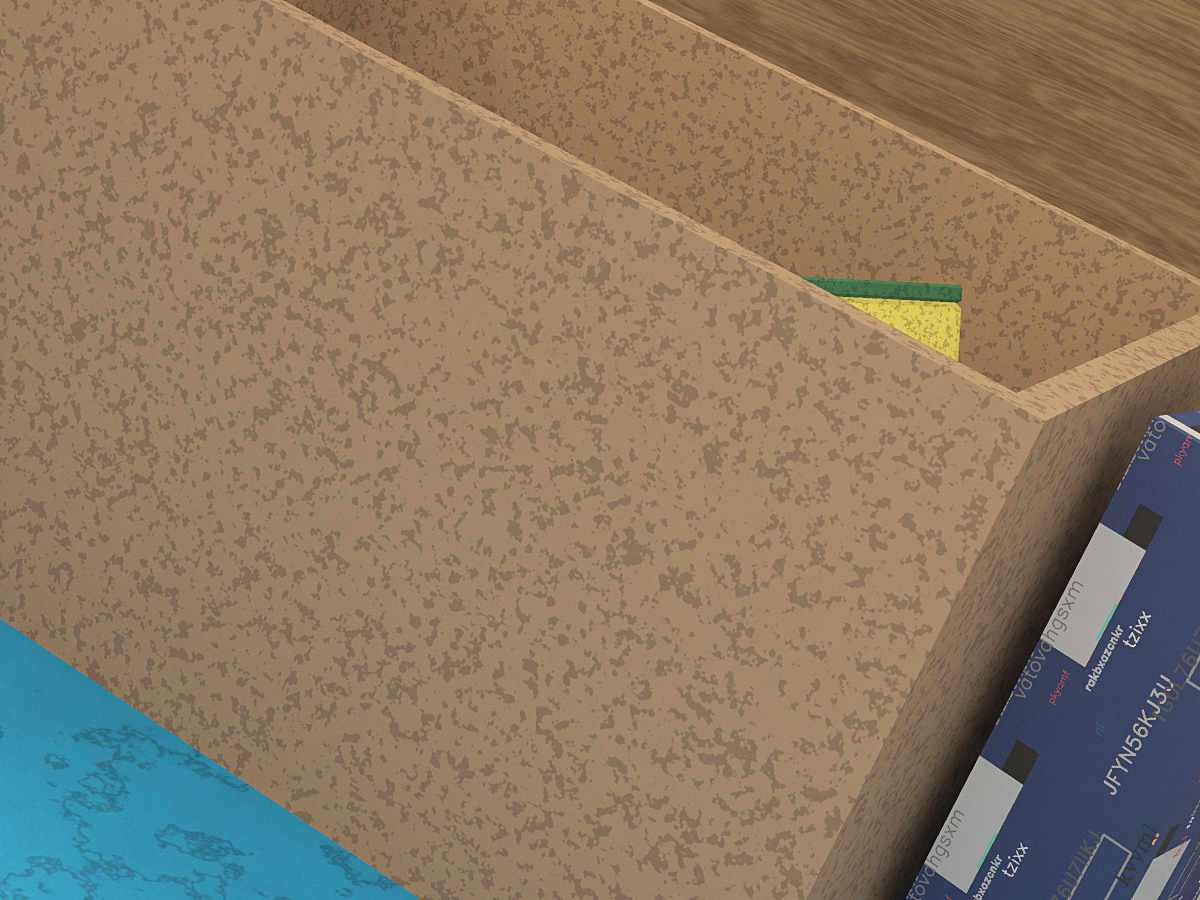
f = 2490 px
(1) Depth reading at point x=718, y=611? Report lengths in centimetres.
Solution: 69.0 cm
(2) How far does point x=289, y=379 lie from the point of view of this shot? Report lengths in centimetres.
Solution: 74.0 cm
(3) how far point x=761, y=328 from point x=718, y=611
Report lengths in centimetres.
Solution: 8.0 cm
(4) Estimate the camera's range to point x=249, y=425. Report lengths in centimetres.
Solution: 74.8 cm
